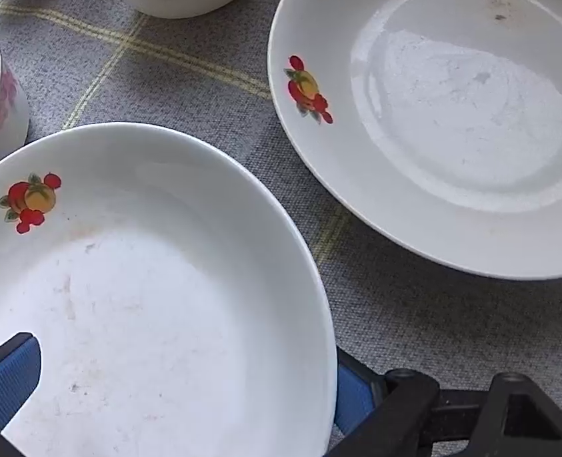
(1) From where this photo was taken, how far away is the spot at pixel (483, 225)? (Unit: centimetres)
Solution: 17.3
(2) Depth-wise, the spot at pixel (343, 167) or the spot at pixel (296, 305): which comes first?
Solution: spot at pixel (296, 305)
(3) Distance of the spot at pixel (197, 45) from the lens? (Unit: centimetres)
Solution: 24.5
